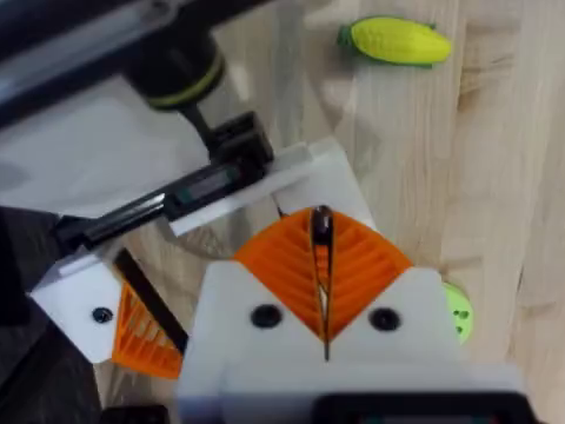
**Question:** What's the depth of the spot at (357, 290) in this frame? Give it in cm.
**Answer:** 15.3

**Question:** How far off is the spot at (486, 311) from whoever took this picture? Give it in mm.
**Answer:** 443

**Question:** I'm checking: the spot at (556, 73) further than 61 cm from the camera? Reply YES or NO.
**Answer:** NO

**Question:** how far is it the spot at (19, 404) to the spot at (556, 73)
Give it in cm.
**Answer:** 48.1

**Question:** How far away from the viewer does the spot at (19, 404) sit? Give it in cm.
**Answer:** 29.8

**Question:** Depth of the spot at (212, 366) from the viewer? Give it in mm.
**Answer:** 123

